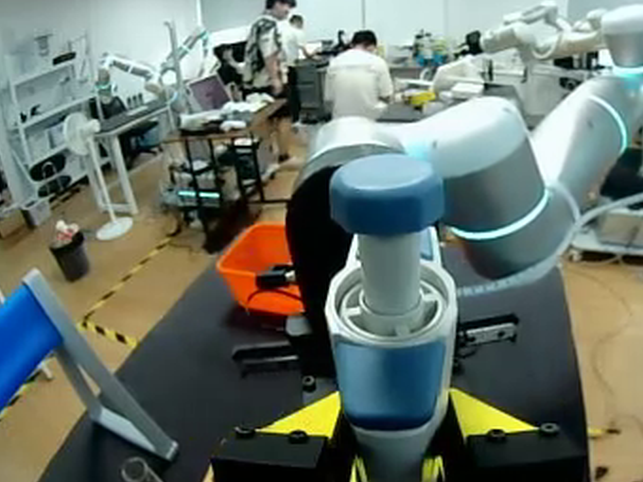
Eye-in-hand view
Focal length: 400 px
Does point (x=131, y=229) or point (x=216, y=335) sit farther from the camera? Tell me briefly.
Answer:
When point (x=131, y=229) and point (x=216, y=335) are compared by camera distance, the farther is point (x=131, y=229).
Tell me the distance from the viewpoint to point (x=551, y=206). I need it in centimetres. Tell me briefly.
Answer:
Point (x=551, y=206) lies at roughly 30.5 cm from the camera.
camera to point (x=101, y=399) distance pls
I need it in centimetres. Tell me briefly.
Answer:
The distance between the lens and point (x=101, y=399) is 53.1 cm.
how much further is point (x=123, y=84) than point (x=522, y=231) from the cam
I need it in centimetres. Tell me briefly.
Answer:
The difference in camera distance, point (x=123, y=84) minus point (x=522, y=231), is 383.4 cm.
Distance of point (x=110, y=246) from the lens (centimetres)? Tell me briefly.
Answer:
The camera sees point (x=110, y=246) at a depth of 269.1 cm.
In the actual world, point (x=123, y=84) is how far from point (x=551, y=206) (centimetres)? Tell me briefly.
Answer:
The distance separating point (x=123, y=84) and point (x=551, y=206) is roughly 498.5 cm.
